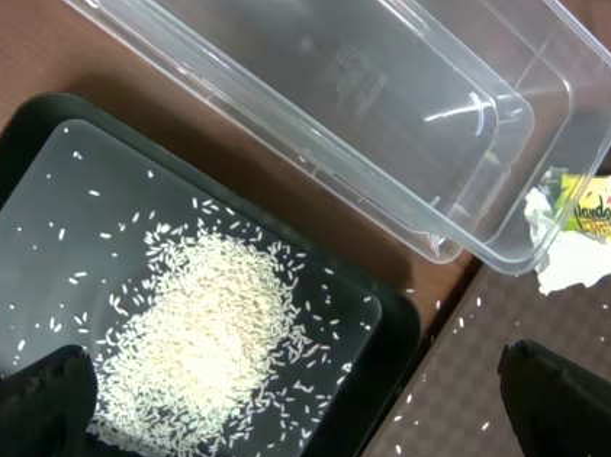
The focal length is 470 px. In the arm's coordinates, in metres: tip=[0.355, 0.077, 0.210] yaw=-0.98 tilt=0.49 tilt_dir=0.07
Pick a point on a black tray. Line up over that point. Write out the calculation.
Black tray: at (66, 151)
Going straight down, the gripper lands at: (204, 243)
Offset right in the picture ≈ -0.082 m
Offset up in the picture ≈ 0.056 m
Picture right, in the arm's axes = (cos(yaw), sin(yaw)) = (cos(-0.98), sin(-0.98)) = (0.557, -0.830)
Picture up, in the arm's axes = (-sin(yaw), cos(yaw)) = (0.830, 0.557)
Move = offset right × picture right + offset up × picture up = -0.082 × (0.557, -0.830) + 0.056 × (0.830, 0.557) = (0.001, 0.099) m
Goal = tip + move = (0.355, 0.077) + (0.001, 0.099) = (0.356, 0.176) m
Distance to move = √(0.001² + 0.099²) = 0.099 m
Already lined up (within 0.02 m)? 0.099 ≥ 0.02, so no
